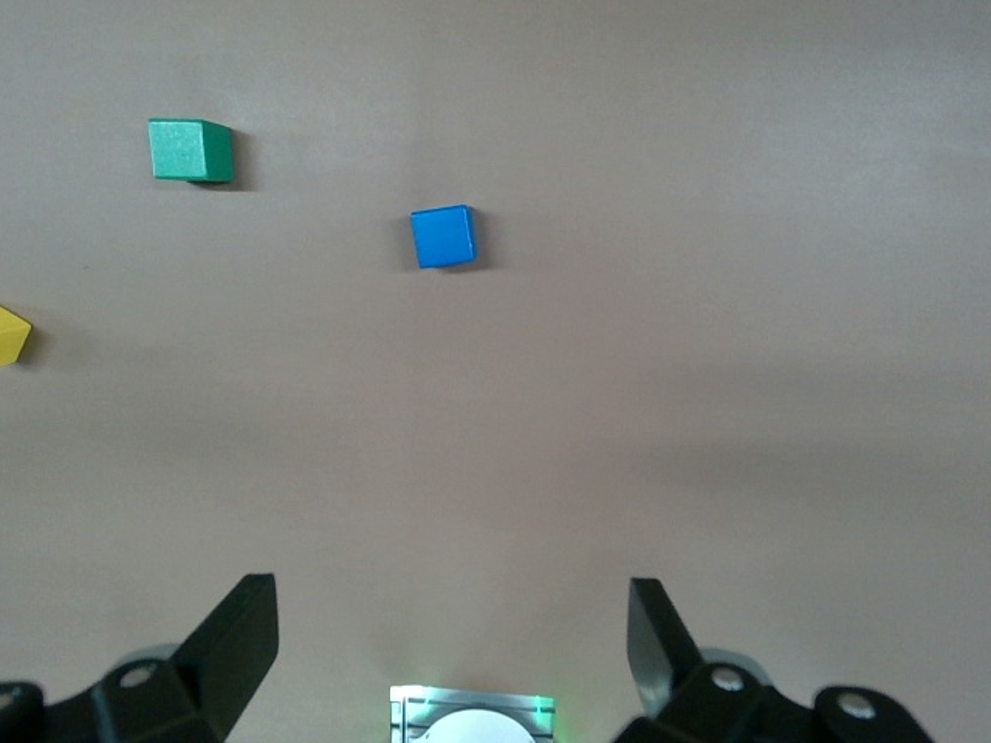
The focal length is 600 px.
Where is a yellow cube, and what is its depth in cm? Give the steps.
Location: (16, 328)
Edge pixels: (15, 316), (15, 361)
Span in the image = 361 − 316 = 45 px
True span ≈ 4.6 cm
Distance from the camera = focal length × true span ÷ span in the image = 600 × 4.6 ÷ 45 = 61.3 cm
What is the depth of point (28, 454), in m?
0.652
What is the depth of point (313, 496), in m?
0.649
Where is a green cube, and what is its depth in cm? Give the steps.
Location: (191, 147)
Edge pixels: (191, 119), (191, 180)
Span in the image = 180 − 119 = 61 px
True span ≈ 5.0 cm
Distance from the camera = focal length × true span ÷ span in the image = 600 × 5.0 ÷ 61 = 49.2 cm
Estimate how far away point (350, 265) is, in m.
0.584
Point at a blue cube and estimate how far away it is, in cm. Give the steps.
Location: (442, 231)
Edge pixels: (439, 207), (449, 265)
Span in the image = √((449 − 439)² + (265 − 207)²) = 59 px
True span ≈ 5.1 cm
Distance from the camera = focal length × true span ÷ span in the image = 600 × 5.1 ÷ 59 = 51.9 cm
